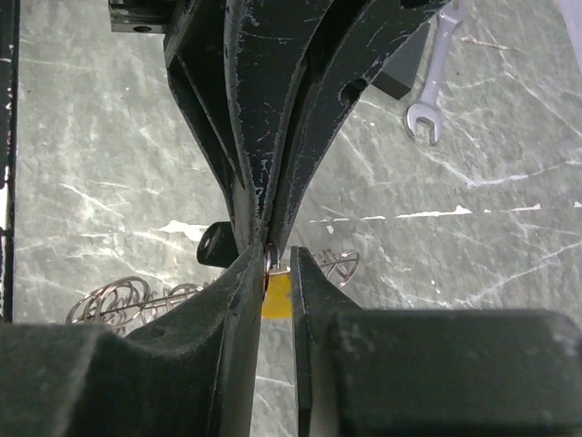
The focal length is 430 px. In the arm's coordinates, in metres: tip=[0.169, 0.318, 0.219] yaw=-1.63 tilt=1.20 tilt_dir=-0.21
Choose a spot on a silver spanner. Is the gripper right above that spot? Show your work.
Silver spanner: pixel (423, 109)
Where the gripper would land: (274, 258)
Offset right in the image: about 0.234 m
Offset up in the image: about 0.214 m
Image right, in the arm's axes = (cos(yaw), sin(yaw)) = (cos(-1.63), sin(-1.63)) = (-0.059, -0.998)
Image up, in the arm's axes = (-sin(yaw), cos(yaw)) = (0.998, -0.059)
Move = offset right * image right + offset up * image up = 0.234 * (-0.059, -0.998) + 0.214 * (0.998, -0.059) = (0.200, -0.246) m
New position = tip + move = (0.169, 0.318) + (0.200, -0.246) = (0.369, 0.072) m
Distance to move = sqrt(0.200^2 + (-0.246)^2) = 0.317 m
Lined up (within 0.02 m)? 0.317 >= 0.02, so no
